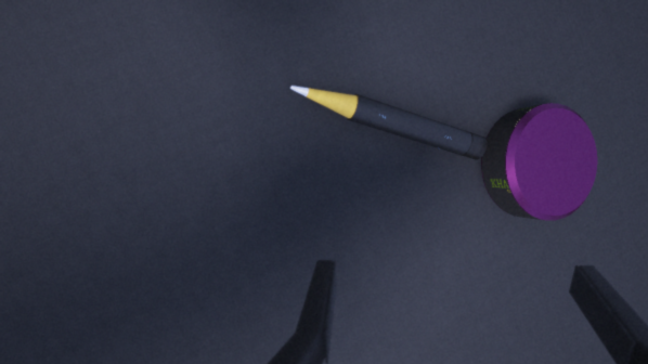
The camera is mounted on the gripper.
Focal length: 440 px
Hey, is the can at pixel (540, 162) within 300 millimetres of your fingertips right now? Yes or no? yes
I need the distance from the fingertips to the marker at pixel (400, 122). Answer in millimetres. 174 millimetres
